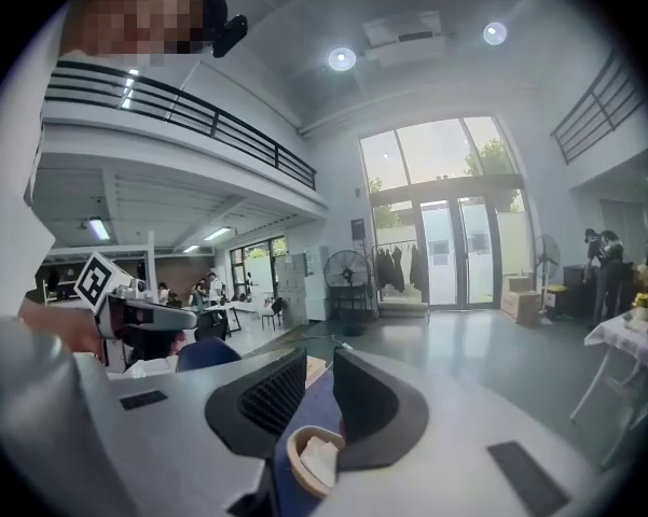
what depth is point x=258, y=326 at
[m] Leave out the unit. 3.917
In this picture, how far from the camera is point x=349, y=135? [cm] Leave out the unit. 352.8
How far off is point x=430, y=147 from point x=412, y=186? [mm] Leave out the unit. 1103
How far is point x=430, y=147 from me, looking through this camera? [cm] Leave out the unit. 291.5
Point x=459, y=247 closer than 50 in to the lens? no
